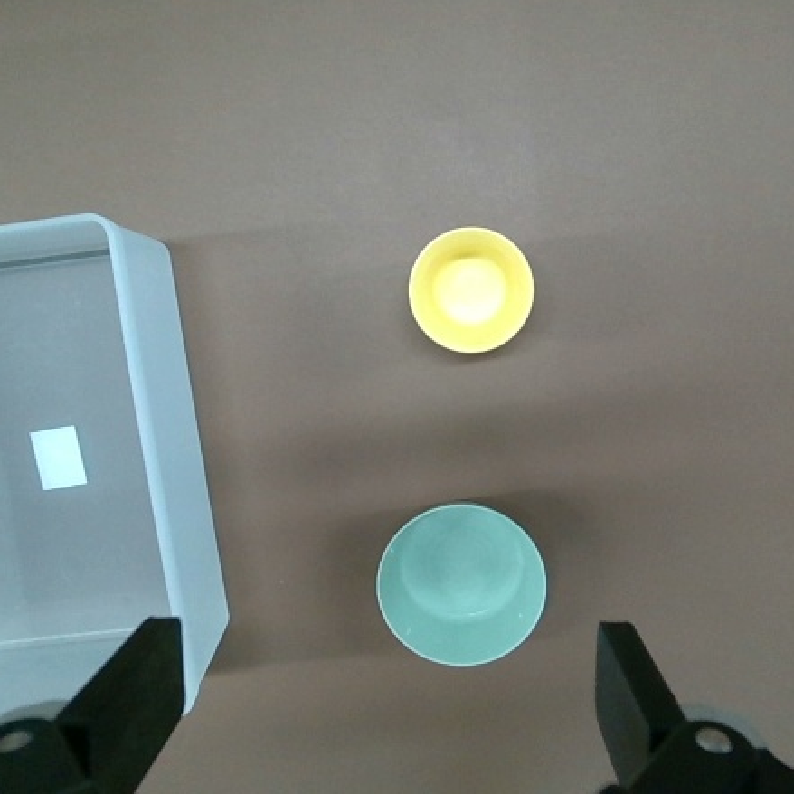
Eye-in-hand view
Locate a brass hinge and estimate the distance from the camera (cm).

I can't find the brass hinge in this picture.

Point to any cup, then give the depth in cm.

x=471, y=290, 50 cm

